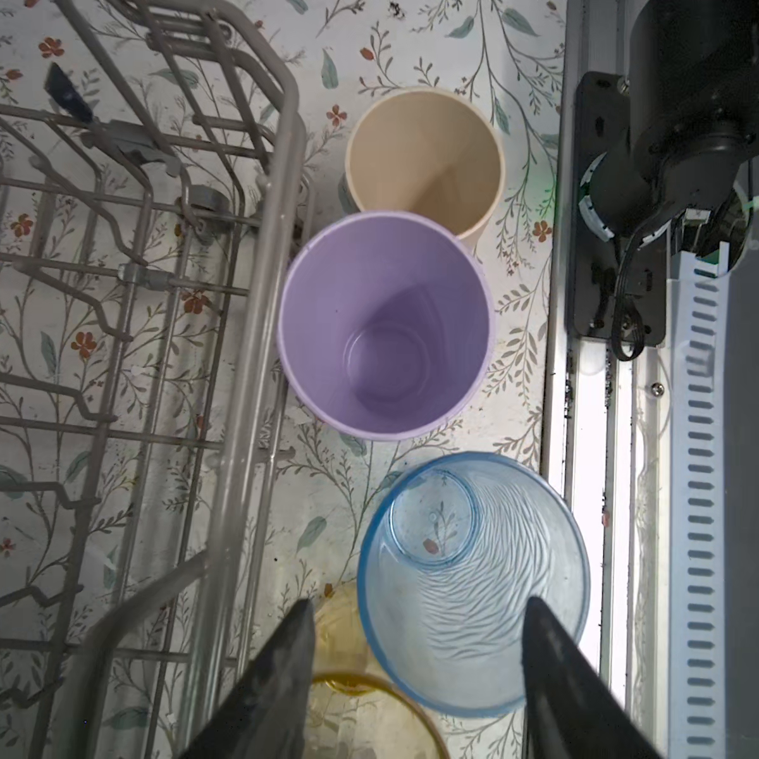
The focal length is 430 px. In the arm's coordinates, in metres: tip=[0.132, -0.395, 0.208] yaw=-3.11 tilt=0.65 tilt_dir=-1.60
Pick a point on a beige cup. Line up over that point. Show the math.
Beige cup: at (423, 156)
Going straight down, the gripper lands at: (399, 518)
Error right in the picture ~ 0.012 m
Error up in the picture ~ 0.196 m
Picture right, in the arm's axes = (cos(yaw), sin(yaw)) = (cos(-3.11), sin(-3.11)) = (-1.000, -0.032)
Picture up, in the arm's axes = (-sin(yaw), cos(yaw)) = (0.032, -1.000)
Move = error right * picture right + error up * picture up = 0.012 * (-1.000, -0.032) + 0.196 * (0.032, -1.000) = (-0.006, -0.196) m
Goal = tip + move = (0.132, -0.395) + (-0.006, -0.196) = (0.126, -0.591) m
Distance to move = sqrt((-0.006)**2 + (-0.196)**2) = 0.196 m
Already lined up (within 0.02 m)? 0.196 >= 0.02, so no
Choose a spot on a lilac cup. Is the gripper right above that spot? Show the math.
Lilac cup: at (398, 283)
Going straight down, the gripper lands at: (399, 518)
Error right in the picture ~ -0.002 m
Error up in the picture ~ 0.126 m
Picture right, in the arm's axes = (cos(yaw), sin(yaw)) = (cos(-3.11), sin(-3.11)) = (-1.000, -0.032)
Picture up, in the arm's axes = (-sin(yaw), cos(yaw)) = (0.032, -1.000)
Move = error right * picture right + error up * picture up = -0.002 * (-1.000, -0.032) + 0.126 * (0.032, -1.000) = (0.006, -0.126) m
Goal = tip + move = (0.132, -0.395) + (0.006, -0.126) = (0.138, -0.521) m
Distance to move = sqrt(0.006**2 + (-0.126)**2) = 0.126 m
Lined up (within 0.02 m)? 0.126 >= 0.02, so no
